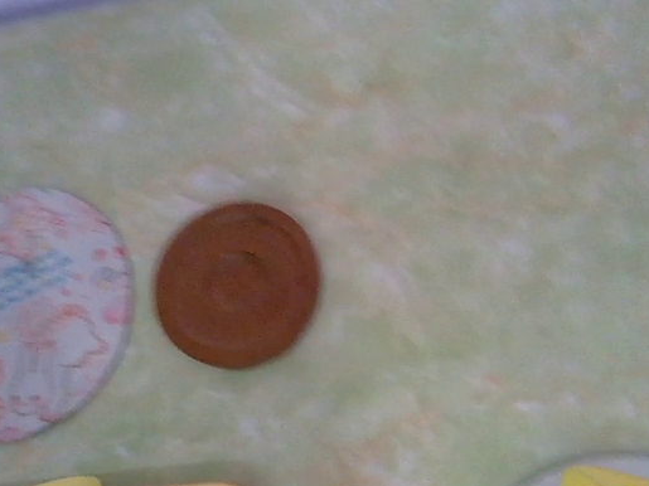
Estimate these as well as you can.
To end up at the pink cartoon coaster located at 25,288, should the brown coaster located at 238,271 be nudged left or right?
=> left
Quick one: the brown coaster located at 238,271 narrower than 40 millimeters? (yes/no)
=> No
